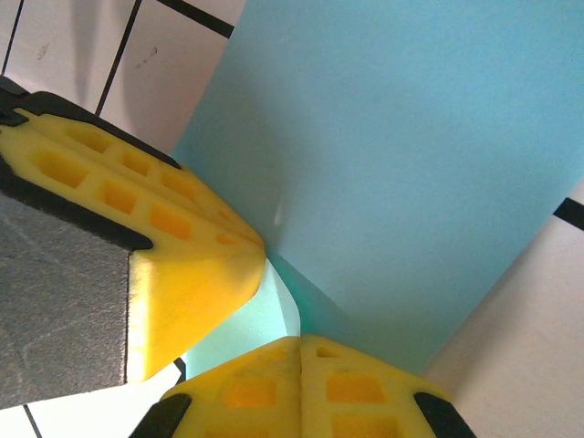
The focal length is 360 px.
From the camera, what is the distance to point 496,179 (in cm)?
7.3

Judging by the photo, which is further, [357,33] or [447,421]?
[357,33]

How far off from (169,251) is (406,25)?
0.073 metres

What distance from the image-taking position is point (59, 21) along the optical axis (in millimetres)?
168

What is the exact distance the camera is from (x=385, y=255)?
0.278 feet

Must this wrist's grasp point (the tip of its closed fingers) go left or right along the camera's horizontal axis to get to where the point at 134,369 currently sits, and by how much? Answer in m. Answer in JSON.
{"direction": "left", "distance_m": 0.036}

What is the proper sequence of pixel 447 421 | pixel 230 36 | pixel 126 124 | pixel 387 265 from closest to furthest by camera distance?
pixel 447 421 → pixel 387 265 → pixel 230 36 → pixel 126 124

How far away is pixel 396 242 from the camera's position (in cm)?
8.4

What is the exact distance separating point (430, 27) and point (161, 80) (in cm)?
9.2

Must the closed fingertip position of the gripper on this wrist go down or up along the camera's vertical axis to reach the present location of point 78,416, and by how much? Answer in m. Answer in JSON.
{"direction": "down", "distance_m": 0.049}

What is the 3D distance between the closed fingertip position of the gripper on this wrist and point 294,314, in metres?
0.011

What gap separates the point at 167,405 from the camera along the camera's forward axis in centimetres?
6.1

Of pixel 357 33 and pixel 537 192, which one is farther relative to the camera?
pixel 357 33

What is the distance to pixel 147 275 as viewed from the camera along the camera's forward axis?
0.067m

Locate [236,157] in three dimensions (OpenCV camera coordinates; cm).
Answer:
(-1.7, -2.0, 11.0)

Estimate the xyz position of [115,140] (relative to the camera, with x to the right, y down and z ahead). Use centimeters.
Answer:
(-4.7, -2.2, 9.5)

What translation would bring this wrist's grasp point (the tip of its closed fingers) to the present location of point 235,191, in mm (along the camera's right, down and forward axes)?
(-19, -44, 16)

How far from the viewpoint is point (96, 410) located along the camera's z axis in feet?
0.482

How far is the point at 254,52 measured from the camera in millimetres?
106

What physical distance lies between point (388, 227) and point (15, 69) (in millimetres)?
220

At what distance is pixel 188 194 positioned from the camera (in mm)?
101

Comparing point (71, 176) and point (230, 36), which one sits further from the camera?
point (230, 36)

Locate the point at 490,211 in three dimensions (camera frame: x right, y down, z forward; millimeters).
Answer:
(41, -2, 74)

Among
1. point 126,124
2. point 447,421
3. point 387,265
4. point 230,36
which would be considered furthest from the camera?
point 126,124

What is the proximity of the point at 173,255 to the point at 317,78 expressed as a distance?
0.193 feet

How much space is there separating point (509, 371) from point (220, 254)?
0.065 m

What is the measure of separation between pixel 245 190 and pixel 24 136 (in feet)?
0.178
